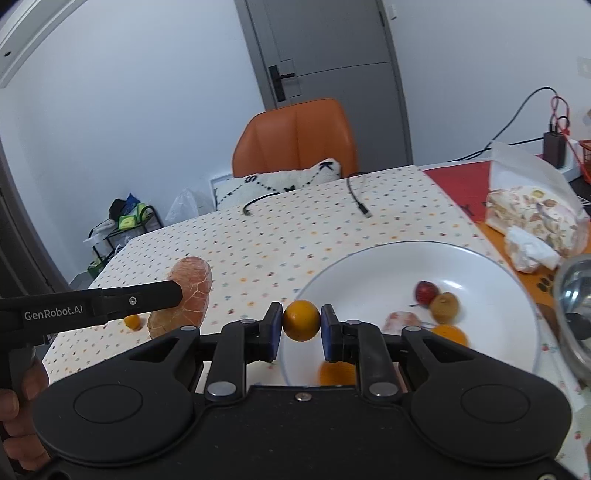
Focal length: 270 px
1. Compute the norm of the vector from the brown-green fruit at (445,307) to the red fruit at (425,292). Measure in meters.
Best guess: 0.026 m.
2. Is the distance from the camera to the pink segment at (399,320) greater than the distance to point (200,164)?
No
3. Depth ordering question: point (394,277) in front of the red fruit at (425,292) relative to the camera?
No
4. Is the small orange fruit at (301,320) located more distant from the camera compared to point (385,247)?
No
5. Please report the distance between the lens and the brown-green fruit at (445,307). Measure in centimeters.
Somewhere near 20.5 cm.
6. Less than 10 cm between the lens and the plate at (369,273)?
No
